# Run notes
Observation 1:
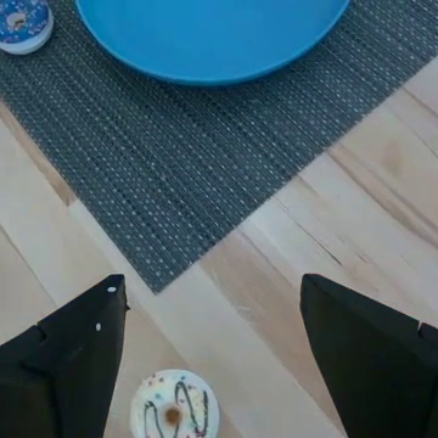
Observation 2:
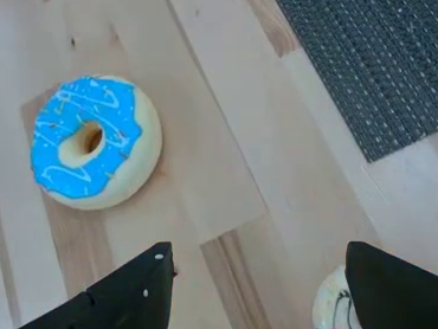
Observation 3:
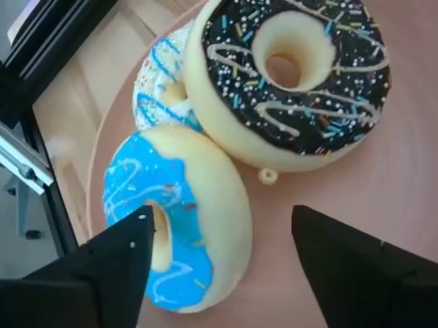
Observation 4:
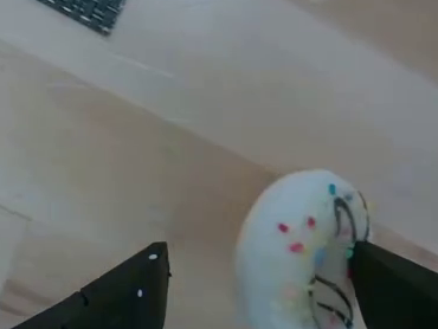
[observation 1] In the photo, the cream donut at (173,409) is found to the left of the gripper.
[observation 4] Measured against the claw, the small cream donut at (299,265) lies right.
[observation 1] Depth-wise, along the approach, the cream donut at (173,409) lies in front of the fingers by 7.7 cm.
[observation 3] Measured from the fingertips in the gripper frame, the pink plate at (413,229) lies 6.9 cm right, 0.3 cm down and 0.4 cm back.
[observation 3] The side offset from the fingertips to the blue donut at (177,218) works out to 1.7 cm left.
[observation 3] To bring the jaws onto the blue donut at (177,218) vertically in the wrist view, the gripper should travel 0.4 cm down.
